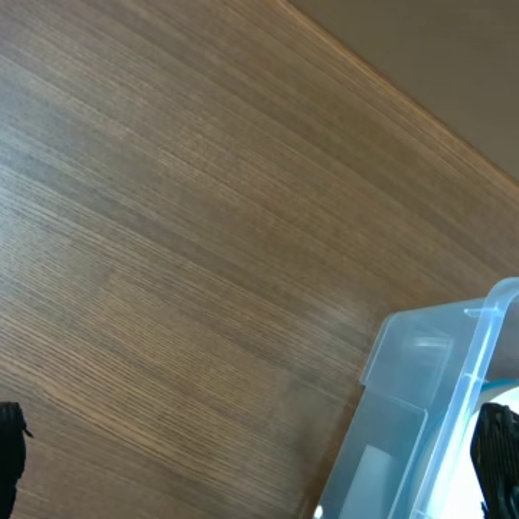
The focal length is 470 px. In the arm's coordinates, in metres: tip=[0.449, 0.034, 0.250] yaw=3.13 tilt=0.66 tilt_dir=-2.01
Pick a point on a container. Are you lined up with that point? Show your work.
Container: pixel (515, 336)
Spot straight below the gripper: (140, 353)
Offset right in the picture ≈ 0.256 m
Offset up in the picture ≈ 0.014 m
Picture right, in the arm's axes = (cos(yaw), sin(yaw)) = (cos(3.13), sin(3.13)) = (-1.000, 0.012)
Picture up, in the arm's axes = (-sin(yaw), cos(yaw)) = (-0.012, -1.000)
Move = offset right × picture right + offset up × picture up = 0.256 × (-1.000, 0.012) + 0.014 × (-0.012, -1.000) = (-0.256, -0.011) m
Goal = tip + move = (0.449, 0.034) + (-0.256, -0.011) = (0.193, 0.023) m
Distance to move = √((-0.256)² + (-0.011)²) = 0.256 m
Lined up (within 0.02 m)? 0.256 ≥ 0.02, so no
